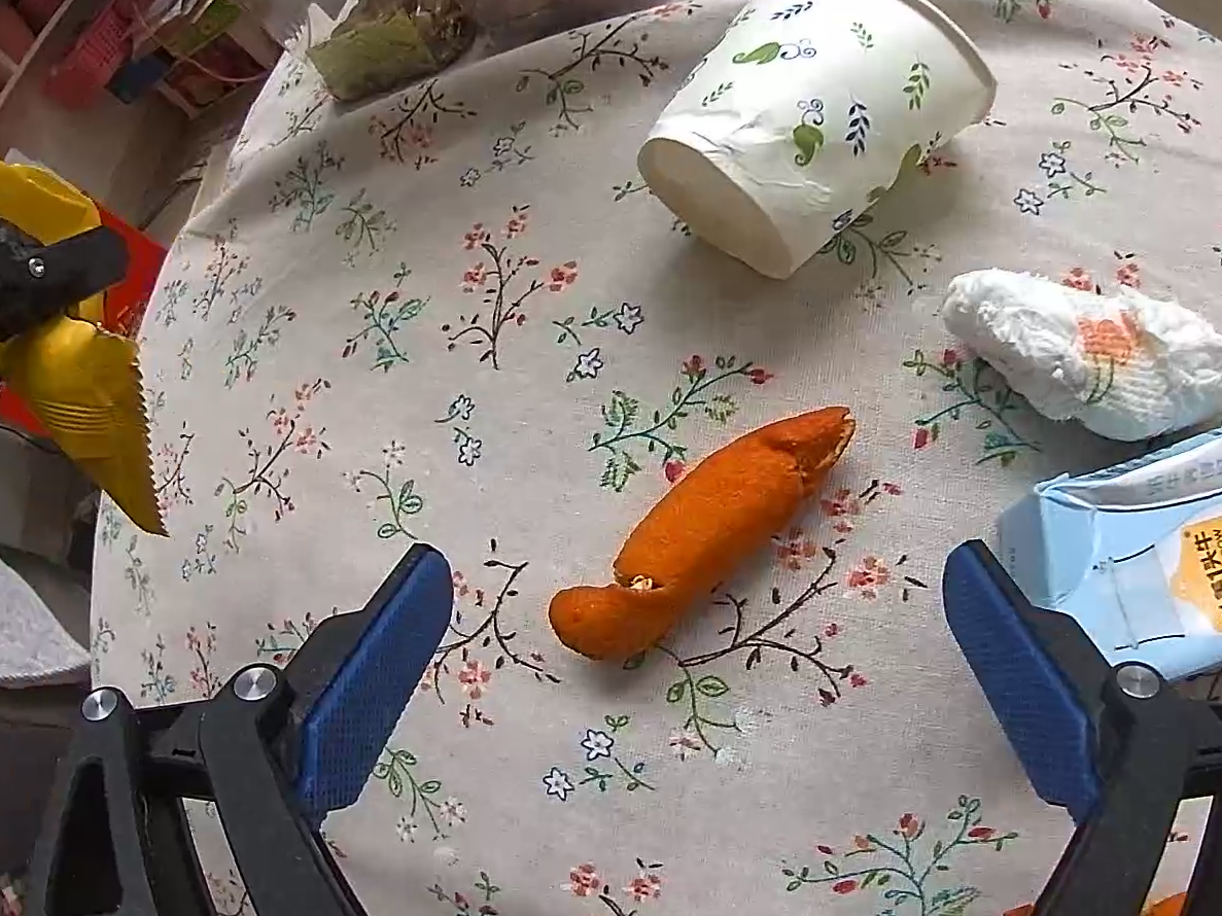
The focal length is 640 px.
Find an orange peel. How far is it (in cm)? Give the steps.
Position in the image: (703, 531)
Edges: (573, 650), (838, 406)
Size in the image = √((838 - 573)² + (650 - 406)²) = 360 px
Physical size ≈ 8.5 cm
Distance from the camera = focal length × physical size / size in the image = 640 × 8.5 / 360 = 15.1 cm
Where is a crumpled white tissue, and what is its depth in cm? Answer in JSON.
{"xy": [1105, 356], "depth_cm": 12.5}
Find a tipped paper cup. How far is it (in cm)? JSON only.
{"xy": [816, 119], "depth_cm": 13.9}
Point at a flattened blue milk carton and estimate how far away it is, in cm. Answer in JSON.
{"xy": [1218, 541], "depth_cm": 10.4}
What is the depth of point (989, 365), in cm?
15.7
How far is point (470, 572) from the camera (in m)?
0.172
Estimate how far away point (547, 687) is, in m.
0.156
